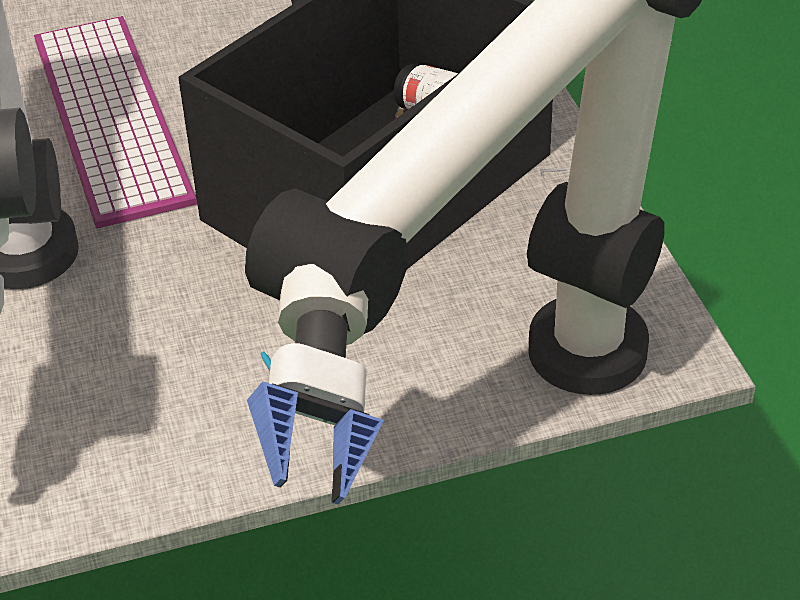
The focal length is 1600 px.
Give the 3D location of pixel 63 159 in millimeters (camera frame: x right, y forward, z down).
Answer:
(-441, 2101, -184)

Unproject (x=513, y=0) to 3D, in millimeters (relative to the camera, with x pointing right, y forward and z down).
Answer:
(138, 1950, -364)

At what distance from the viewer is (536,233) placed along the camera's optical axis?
1.682 m

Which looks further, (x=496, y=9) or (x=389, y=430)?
(x=496, y=9)

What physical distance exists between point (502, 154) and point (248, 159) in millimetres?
331

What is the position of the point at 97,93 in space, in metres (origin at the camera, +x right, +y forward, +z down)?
(-0.411, 2.175, -0.280)

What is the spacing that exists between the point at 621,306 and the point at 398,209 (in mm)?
359

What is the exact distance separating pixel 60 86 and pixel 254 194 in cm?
45.5

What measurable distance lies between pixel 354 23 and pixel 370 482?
0.650 metres

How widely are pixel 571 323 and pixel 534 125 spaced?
0.363m

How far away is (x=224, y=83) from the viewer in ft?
6.245

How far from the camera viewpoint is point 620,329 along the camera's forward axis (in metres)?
1.763

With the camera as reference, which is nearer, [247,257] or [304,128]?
[247,257]

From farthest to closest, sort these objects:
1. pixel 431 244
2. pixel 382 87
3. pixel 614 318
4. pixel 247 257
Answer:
pixel 382 87 > pixel 431 244 > pixel 614 318 > pixel 247 257

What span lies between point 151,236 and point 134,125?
20.8 cm

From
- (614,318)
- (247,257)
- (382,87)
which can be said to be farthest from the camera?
(382,87)

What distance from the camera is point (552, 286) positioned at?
1.903 metres

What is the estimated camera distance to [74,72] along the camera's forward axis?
2.211 metres

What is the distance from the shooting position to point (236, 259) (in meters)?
1.952

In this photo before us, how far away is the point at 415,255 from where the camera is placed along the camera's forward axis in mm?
1931

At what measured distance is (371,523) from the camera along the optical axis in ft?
8.133

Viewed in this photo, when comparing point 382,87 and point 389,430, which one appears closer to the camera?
point 389,430

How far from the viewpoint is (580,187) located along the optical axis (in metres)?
1.637
